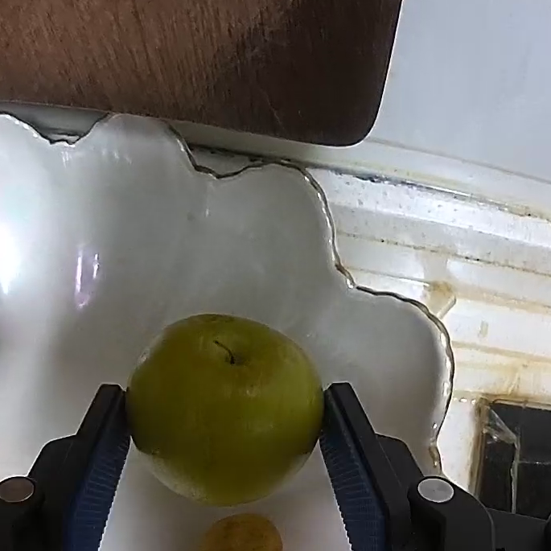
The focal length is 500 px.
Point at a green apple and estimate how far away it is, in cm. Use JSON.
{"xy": [224, 396], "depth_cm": 10.1}
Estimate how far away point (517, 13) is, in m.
0.105
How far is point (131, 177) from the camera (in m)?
0.176
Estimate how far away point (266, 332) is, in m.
0.114
